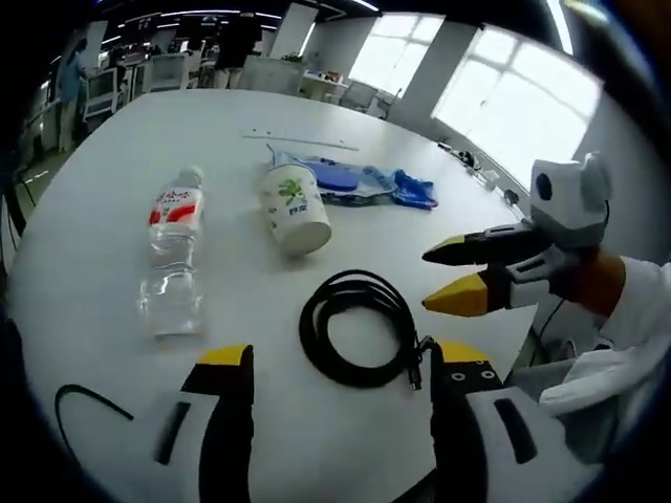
If the bottle located at (171, 298)'s image x-coordinate (increasing rightward) were mistakenly reported using the paper cup's, would the value be too large or too small? Answer: too large
Trimming the image upward from its lower edge, which of the bottle located at (171, 298) or the paper cup is the first to be trimmed off? Answer: the bottle
To make the bottle located at (171, 298) bump the paper cup by a sideways shove, should the shove go rightward or leftward, as the camera sees it? Answer: rightward
